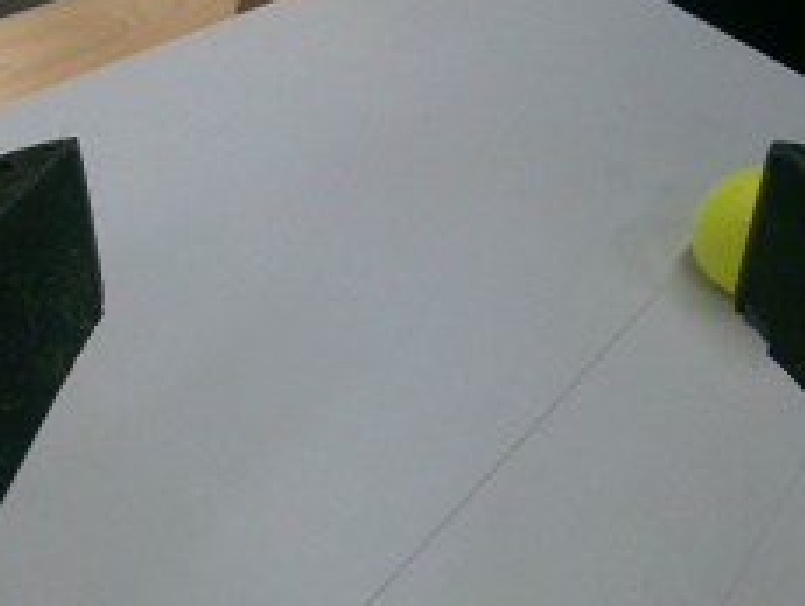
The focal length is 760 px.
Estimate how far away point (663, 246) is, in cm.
40.3
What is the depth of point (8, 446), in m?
0.078
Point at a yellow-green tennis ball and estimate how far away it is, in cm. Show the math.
Location: (722, 211)
Edges: (709, 277), (734, 171)
Size in the image = √((734 − 709)² + (277 − 171)²) = 109 px
Physical size ≈ 5.2 cm
Distance from the camera = focal length × physical size / size in the image = 760 × 5.2 / 109 = 36.3 cm
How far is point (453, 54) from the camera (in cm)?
49.1
